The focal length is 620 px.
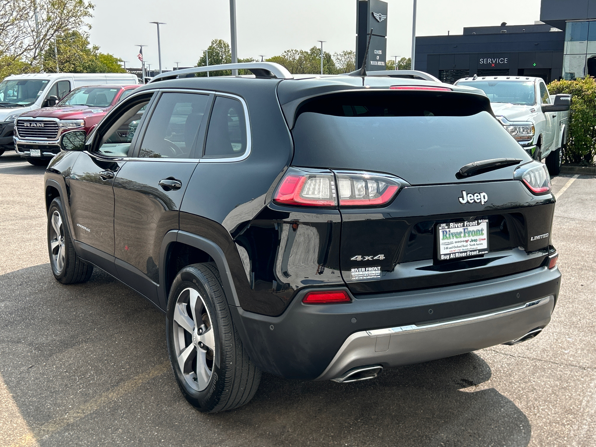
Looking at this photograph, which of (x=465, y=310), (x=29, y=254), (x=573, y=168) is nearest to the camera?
(x=465, y=310)

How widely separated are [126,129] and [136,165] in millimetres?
757

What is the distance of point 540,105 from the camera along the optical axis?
1189 centimetres

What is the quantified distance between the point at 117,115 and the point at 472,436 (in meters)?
3.35

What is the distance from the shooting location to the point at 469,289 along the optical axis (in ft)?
9.63

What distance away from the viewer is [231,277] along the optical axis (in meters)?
2.99

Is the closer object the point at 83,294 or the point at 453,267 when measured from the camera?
the point at 453,267

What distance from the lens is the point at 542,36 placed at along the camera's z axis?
54344mm

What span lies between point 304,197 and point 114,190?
2.02m

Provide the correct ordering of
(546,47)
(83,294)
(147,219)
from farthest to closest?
(546,47), (83,294), (147,219)

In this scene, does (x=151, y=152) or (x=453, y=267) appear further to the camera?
(x=151, y=152)

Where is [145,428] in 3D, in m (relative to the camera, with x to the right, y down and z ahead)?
(-0.79, 1.06, 3.18)

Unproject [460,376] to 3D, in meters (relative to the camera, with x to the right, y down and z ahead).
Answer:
(1.00, 0.94, 3.78)

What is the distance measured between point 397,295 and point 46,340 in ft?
8.98

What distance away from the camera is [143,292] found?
4039 millimetres

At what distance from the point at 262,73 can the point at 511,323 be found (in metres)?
1.93

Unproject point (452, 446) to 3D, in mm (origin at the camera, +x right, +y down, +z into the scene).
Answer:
(758, 1092, 3014)

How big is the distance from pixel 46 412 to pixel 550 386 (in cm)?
288

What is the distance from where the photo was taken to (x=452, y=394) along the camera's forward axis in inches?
140

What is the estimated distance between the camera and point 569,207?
385 inches

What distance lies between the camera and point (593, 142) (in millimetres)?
14211

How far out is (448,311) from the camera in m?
2.84

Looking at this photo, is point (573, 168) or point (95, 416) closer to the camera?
point (95, 416)
